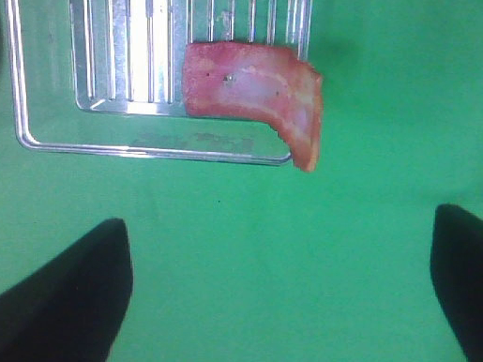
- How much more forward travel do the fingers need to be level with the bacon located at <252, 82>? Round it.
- Roughly 15 cm.
